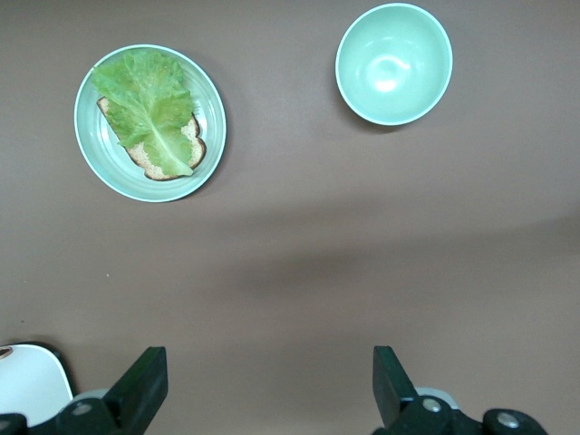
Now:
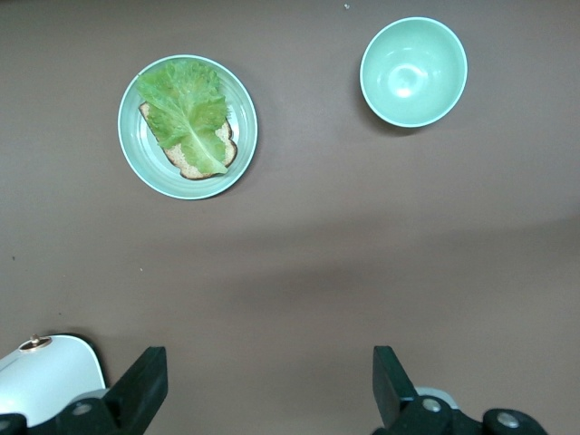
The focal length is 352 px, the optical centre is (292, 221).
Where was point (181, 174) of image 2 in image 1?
[146, 175]
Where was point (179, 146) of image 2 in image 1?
[142, 145]
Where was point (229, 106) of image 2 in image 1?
[196, 101]
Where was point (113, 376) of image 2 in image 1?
[83, 385]
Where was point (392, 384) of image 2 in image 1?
on the gripper
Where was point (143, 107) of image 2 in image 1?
[102, 102]
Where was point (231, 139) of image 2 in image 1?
[199, 136]
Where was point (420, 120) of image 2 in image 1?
[402, 117]
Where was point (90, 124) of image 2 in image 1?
[46, 120]
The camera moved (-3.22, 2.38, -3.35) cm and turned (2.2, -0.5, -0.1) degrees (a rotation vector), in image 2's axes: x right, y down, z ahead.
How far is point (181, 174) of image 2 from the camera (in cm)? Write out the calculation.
Match in image 1: (146, 175)
Lens distortion: small
Without the rotation = (146, 175) rotated by (-2.2, 0.5, 0.1) degrees = (150, 189)
Parallax in x = 150 - 181 = -31 px
Pixels from centre = 150 - 292 = -142 px
Depth = (focal length * move right - pixels from centre * move ahead) / parallax = (352 * (-3.22) - (-142) * (-3.35)) / (-31) = (-1133.44 - 475.7) / (-31) = -1609.14 / (-31) = 51.9 cm
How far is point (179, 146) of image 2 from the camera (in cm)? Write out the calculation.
Match in image 1: (142, 145)
Lens distortion: small
Without the rotation = (142, 145) rotated by (-2.2, 0.5, 0.1) degrees = (147, 159)
Parallax in x = 147 - 179 = -32 px
Pixels from centre = 147 - 292 = -145 px
Depth = (focal length * move right - pixels from centre * move ahead) / parallax = (352 * (-3.22) - (-145) * (-3.35)) / (-32) = (-1133.44 - 485.75) / (-32) = -1619.19 / (-32) = 50.6 cm
